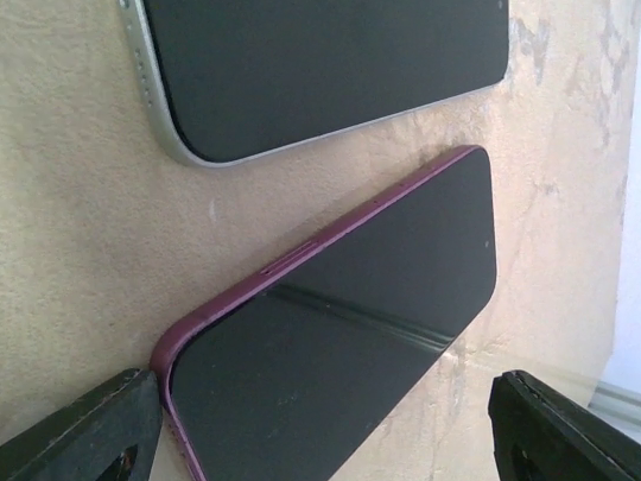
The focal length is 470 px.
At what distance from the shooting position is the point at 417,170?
0.16 m

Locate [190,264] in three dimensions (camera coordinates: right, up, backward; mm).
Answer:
(-28, -5, -102)

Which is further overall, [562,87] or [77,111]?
[562,87]

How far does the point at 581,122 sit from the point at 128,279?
1.003 ft

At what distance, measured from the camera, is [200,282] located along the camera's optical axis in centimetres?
10.5

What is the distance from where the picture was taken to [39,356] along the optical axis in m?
0.08

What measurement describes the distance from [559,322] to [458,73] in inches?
10.09

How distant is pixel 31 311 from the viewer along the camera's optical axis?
80 mm

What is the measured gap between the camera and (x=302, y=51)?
105 millimetres

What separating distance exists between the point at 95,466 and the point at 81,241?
38mm

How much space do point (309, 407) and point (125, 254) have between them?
6.8cm

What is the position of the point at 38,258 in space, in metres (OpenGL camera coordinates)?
(-0.049, -0.003, -0.079)

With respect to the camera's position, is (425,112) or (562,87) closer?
(425,112)

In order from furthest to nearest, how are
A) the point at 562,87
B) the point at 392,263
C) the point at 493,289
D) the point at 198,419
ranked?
the point at 562,87 → the point at 493,289 → the point at 392,263 → the point at 198,419

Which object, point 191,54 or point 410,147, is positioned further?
point 410,147

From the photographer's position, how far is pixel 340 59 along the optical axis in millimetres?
114

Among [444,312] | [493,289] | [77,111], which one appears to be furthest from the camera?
[493,289]

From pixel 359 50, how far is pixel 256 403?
9.2cm

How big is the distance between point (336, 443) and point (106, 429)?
0.08m

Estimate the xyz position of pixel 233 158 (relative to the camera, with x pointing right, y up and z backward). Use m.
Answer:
(-0.018, 0.017, -0.097)

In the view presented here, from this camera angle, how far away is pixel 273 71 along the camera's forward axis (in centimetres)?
10.0

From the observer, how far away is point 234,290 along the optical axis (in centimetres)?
10.9

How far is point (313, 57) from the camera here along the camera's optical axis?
108 mm
